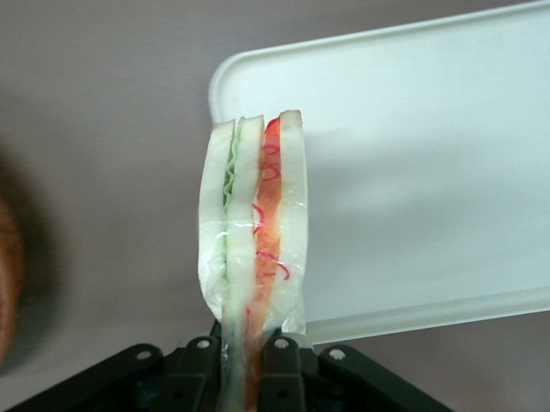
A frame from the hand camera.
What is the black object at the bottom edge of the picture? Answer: It is your gripper, with its black jaws.
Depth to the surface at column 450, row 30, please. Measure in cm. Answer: 25.7
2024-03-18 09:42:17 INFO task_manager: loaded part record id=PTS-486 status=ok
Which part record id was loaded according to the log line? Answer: PTS-486
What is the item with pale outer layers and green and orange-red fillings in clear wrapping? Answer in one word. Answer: Sandwich
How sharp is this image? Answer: Slightly soft and blurry
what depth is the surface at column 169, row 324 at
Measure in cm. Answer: 32.9
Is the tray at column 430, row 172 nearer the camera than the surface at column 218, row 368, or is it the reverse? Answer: surface at column 218, row 368
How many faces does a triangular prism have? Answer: Five faces
